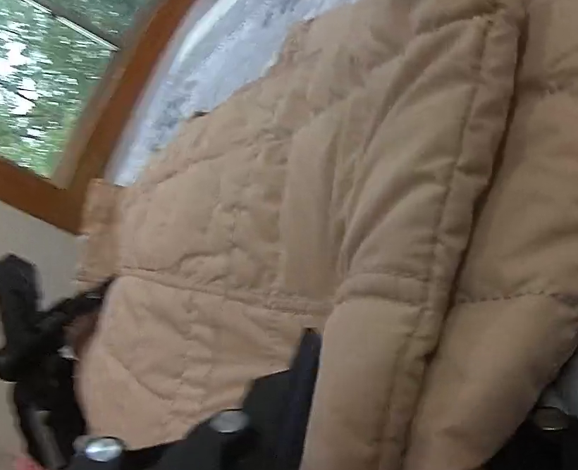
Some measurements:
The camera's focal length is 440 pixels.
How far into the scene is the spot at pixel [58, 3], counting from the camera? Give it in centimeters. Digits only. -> 155.9
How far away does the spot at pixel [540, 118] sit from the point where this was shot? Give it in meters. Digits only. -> 0.081
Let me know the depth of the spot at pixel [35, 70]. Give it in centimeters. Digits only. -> 151.9
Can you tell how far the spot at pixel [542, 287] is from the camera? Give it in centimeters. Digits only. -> 7.0
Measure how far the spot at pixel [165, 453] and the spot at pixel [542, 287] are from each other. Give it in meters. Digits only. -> 0.084
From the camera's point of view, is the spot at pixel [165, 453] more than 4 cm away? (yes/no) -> yes
